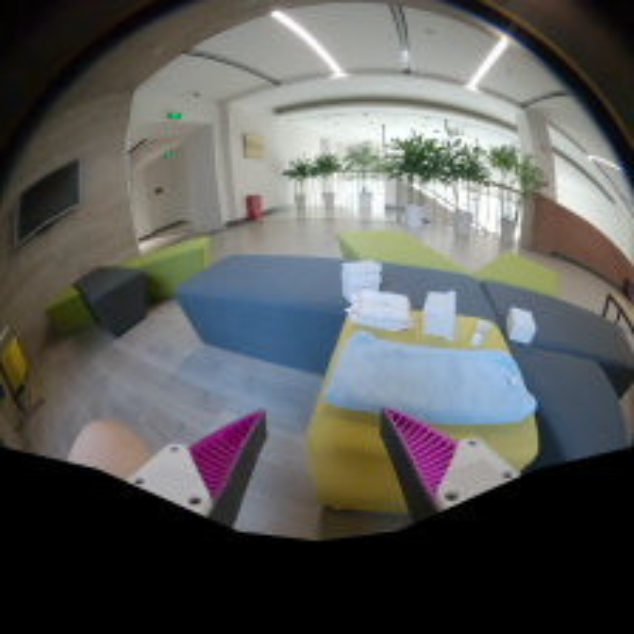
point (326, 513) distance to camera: 0.52 meters
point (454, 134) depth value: 2.66 meters
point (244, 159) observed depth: 4.54 meters
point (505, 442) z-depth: 0.27 meters
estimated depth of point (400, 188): 4.06 meters
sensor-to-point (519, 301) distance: 0.72 meters
